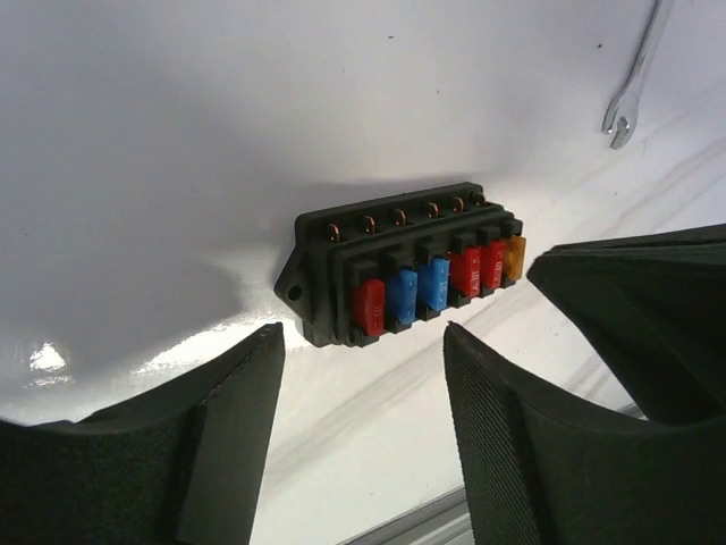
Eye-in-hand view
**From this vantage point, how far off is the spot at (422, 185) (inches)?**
7.6 inches

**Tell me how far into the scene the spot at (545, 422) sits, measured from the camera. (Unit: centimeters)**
7.1 centimeters

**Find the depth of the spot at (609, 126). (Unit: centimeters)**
26.5 centimeters

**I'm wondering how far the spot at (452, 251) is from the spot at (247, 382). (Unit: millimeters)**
99 millimeters

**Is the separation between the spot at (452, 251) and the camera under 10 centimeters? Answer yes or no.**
no

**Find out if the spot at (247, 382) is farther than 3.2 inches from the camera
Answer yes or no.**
yes

